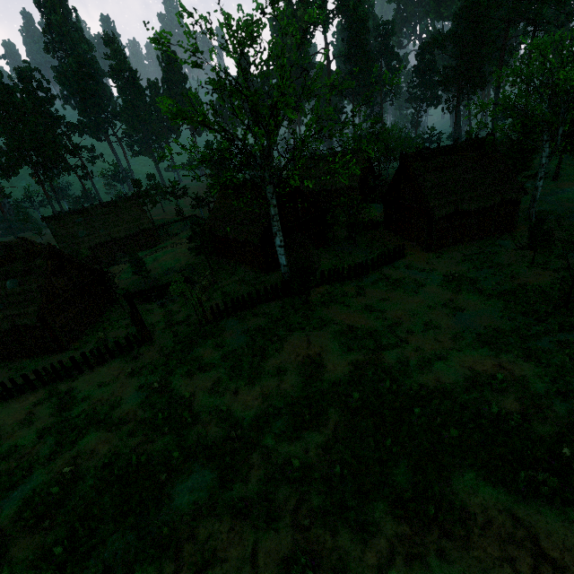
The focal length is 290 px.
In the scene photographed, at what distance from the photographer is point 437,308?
58.5 feet

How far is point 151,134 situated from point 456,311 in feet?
270

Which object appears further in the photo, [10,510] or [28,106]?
[28,106]

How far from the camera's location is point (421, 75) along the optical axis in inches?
2522

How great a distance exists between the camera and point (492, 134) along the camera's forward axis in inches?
1011

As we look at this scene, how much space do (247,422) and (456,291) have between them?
1564 cm

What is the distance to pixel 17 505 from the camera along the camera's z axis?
10047 mm

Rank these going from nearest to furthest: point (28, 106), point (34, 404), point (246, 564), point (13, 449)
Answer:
point (246, 564) → point (13, 449) → point (34, 404) → point (28, 106)

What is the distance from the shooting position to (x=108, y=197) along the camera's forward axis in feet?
260

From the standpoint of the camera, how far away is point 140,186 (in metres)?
53.6

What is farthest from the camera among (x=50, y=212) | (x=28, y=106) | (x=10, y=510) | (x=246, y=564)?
(x=50, y=212)

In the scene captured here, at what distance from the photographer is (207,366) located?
15156 millimetres

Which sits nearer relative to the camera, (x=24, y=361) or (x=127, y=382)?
(x=127, y=382)

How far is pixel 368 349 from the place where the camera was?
14539mm

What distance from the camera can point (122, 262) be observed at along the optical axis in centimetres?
4091

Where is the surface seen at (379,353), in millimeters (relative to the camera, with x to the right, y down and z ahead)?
(4548, 3274, 14062)

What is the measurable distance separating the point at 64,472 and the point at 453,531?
12.3 m

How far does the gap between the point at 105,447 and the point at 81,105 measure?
273 ft

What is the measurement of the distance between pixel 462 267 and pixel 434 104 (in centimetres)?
6320

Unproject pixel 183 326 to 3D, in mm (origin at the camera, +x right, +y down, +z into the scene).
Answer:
(-7050, 2716, 19531)

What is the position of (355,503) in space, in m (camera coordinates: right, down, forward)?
(1.92, 6.07, 8.04)

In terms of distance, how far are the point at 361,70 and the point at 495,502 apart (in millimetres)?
76259

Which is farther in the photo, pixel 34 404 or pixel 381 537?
pixel 34 404
